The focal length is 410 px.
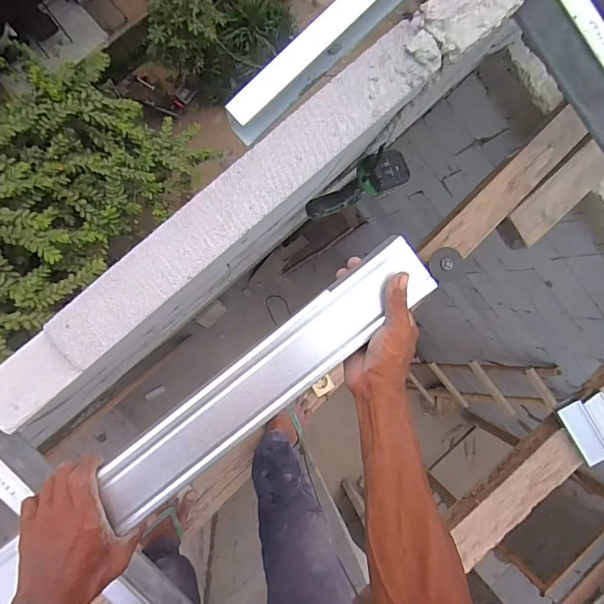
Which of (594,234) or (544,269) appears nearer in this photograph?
(594,234)

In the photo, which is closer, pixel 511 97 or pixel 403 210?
pixel 511 97

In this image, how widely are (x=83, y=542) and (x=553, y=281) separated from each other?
2068 millimetres

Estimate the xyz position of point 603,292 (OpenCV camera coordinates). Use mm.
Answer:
(1219, -40, 1648)

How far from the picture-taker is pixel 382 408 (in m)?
0.431

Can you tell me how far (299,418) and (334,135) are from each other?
2.584ft

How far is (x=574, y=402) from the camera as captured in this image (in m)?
1.193

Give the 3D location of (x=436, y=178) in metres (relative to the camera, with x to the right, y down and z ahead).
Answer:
(0.667, -0.613, 2.026)

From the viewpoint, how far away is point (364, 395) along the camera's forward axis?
1.479ft

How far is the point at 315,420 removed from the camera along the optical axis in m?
1.668

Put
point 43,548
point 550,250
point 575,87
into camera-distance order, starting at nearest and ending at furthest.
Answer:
point 43,548 → point 575,87 → point 550,250

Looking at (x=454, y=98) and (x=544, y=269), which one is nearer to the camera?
(x=454, y=98)

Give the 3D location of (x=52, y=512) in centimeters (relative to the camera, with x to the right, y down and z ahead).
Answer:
(-26.1, 22.1, 42.6)

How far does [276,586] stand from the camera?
60.3 cm

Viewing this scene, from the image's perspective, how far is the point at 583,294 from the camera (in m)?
1.776

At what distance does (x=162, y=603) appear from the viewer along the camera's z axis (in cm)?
57.7

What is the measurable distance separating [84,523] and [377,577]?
298 millimetres

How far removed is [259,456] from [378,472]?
623 mm

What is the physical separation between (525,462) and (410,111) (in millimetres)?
1076

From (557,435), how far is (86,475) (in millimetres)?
1297

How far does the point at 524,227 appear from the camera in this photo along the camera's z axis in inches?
47.05

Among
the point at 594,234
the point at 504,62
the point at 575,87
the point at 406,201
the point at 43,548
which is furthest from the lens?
the point at 406,201

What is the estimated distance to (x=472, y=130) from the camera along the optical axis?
1624 millimetres
